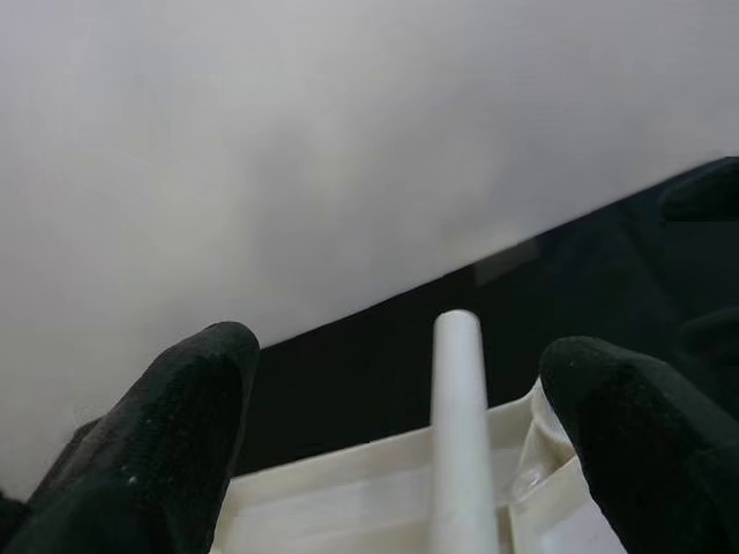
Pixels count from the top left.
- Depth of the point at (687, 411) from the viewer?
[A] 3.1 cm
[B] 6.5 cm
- [B]
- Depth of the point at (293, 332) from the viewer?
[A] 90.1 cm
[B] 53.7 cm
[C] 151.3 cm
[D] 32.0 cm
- [B]
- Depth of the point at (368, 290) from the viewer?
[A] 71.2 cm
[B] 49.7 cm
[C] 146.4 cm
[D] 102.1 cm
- [B]
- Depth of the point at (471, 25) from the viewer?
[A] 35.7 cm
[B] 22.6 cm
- [A]
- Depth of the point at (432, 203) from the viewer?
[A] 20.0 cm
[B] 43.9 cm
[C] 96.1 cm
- [B]
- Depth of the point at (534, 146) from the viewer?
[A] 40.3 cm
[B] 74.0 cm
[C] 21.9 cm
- [A]
